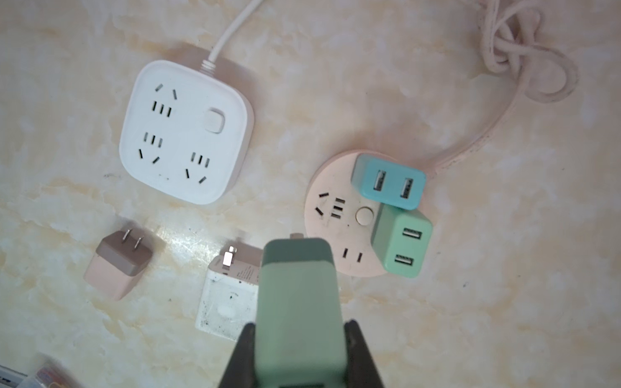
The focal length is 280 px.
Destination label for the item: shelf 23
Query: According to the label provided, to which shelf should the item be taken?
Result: Shelf 23
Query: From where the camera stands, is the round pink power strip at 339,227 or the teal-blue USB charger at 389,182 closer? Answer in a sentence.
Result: Between the teal-blue USB charger at 389,182 and the round pink power strip at 339,227, the nearer to the camera turns out to be the teal-blue USB charger.
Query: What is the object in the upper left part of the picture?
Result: A white square power strip
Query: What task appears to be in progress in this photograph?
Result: Chargers appear to be in the process of being plugged into or removed from a power strip.
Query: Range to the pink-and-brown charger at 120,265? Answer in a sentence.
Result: Seen from the camera, the pink-and-brown charger at 120,265 lies at a depth of 0.250 meters.
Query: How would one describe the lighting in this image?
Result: Rather dim, with darkened corners
